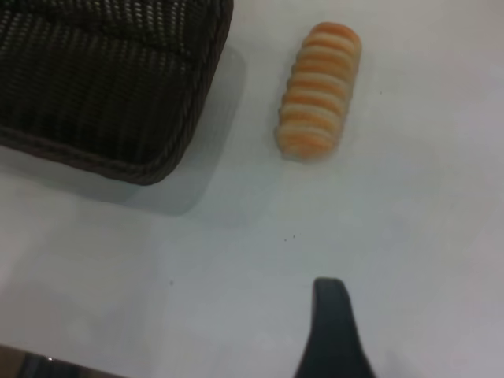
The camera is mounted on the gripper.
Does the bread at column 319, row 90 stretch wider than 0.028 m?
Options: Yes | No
Yes
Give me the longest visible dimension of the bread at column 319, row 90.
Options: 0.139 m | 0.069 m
0.139 m
